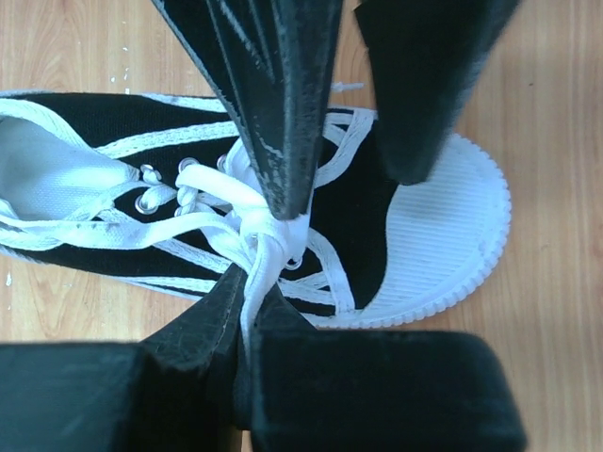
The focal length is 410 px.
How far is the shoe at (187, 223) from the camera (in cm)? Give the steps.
Real size ≈ 8.0 cm
Opposite edges: (182, 296), (196, 98)
Size in the image = √((196 - 182)² + (296 - 98)²) = 198 px
Distance from the camera = focal length × real size / size in the image = 410 × 8.0 / 198 = 16.6 cm
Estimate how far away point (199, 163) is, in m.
0.15
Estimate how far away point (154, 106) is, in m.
0.15
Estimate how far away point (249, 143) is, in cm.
10.2
